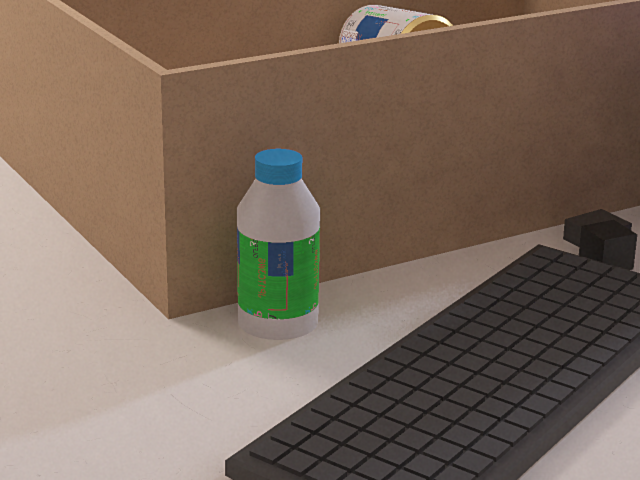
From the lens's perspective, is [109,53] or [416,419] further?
[109,53]

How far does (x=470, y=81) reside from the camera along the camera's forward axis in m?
1.025

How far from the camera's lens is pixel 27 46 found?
3.658 feet

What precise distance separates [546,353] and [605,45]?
11.35 inches

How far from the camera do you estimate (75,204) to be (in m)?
1.089

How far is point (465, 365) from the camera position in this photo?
2.899 feet

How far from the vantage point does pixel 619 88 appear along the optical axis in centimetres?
110.1

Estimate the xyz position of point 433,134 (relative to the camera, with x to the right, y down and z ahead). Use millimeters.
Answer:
(80, -74, 1026)

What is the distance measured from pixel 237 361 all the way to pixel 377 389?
0.341ft

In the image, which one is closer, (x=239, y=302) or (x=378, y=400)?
(x=378, y=400)

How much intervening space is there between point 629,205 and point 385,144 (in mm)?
251

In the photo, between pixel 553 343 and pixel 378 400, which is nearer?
pixel 378 400

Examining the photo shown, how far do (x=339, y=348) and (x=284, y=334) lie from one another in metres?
0.038

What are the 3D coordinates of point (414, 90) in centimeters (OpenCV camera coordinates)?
(6.5, -10.3, 100.3)

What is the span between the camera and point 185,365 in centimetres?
91.3

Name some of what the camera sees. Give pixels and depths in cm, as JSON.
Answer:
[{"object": "keyboard", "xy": [469, 382], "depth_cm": 86.5}, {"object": "bottle", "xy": [278, 250], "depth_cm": 91.9}]

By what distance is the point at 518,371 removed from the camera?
88.3 cm

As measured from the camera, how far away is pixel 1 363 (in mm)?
912
